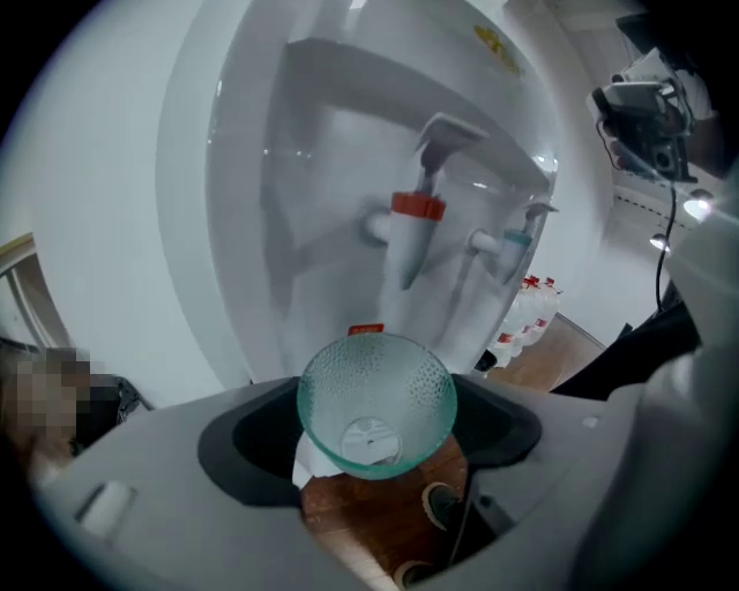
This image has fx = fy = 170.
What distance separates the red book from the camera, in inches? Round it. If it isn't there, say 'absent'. absent
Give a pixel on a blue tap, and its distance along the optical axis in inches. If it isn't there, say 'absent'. column 513, row 245, 4 inches
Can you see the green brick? no
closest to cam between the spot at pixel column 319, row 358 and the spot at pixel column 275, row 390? the spot at pixel column 275, row 390
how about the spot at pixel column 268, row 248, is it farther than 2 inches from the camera yes
